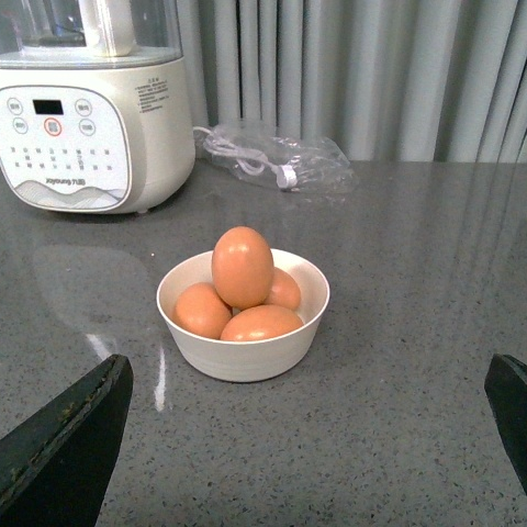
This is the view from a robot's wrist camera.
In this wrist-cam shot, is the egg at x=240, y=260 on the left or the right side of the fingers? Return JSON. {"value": "left"}
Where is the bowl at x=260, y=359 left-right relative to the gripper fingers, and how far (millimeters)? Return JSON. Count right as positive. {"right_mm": -11}
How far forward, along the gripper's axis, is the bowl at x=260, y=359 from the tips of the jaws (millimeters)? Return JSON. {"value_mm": 129}
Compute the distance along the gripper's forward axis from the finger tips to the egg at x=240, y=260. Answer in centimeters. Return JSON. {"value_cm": 17.1}
